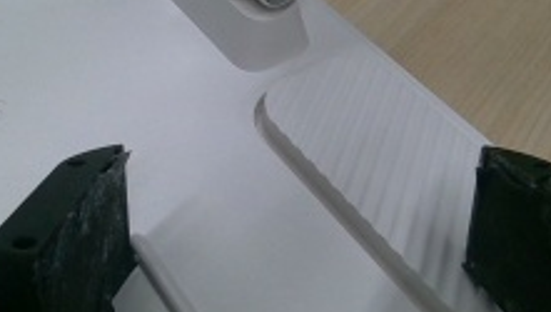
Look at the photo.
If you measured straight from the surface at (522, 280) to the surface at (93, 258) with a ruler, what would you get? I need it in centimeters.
6.8
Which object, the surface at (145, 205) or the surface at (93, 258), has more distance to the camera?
surface at (145, 205)
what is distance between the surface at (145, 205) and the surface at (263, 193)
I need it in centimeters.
2.8
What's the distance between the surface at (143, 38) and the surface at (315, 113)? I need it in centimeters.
5.4
